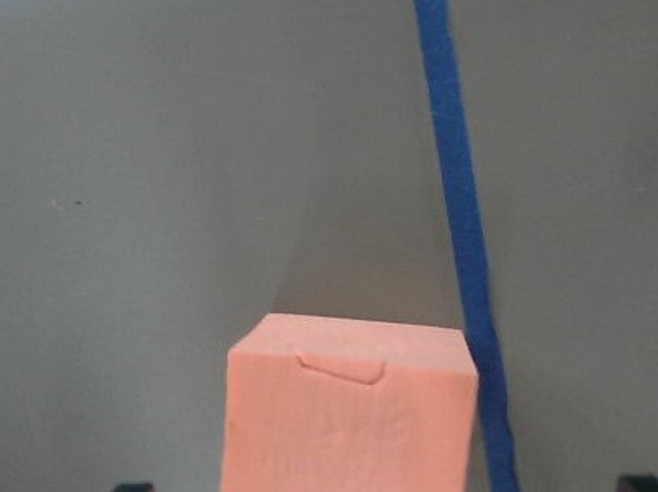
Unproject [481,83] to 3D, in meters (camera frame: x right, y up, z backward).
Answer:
(0.047, 0.050, -0.229)

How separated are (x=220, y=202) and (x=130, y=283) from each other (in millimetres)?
40

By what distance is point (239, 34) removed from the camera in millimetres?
234

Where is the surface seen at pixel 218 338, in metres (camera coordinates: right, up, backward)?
(-0.036, -0.030, -0.245)

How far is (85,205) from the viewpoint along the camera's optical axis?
0.24 m

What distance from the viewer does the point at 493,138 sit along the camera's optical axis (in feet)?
0.76

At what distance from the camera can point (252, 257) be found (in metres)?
0.24

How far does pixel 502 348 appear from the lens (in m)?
0.24

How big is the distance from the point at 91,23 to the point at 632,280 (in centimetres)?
18.7

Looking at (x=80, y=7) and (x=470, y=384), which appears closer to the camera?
(x=470, y=384)

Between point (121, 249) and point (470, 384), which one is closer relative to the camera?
point (470, 384)

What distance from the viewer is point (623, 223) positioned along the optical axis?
23.0 cm

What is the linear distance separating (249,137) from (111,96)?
0.05 meters

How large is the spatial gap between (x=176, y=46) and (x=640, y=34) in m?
0.14

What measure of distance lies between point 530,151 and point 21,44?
0.542 ft

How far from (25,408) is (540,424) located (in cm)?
16.9

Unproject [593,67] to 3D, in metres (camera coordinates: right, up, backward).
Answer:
(0.080, 0.054, -0.226)

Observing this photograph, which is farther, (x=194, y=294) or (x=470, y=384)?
(x=194, y=294)

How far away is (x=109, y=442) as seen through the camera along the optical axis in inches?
9.92

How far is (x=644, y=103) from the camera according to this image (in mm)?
226

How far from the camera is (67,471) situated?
0.25m
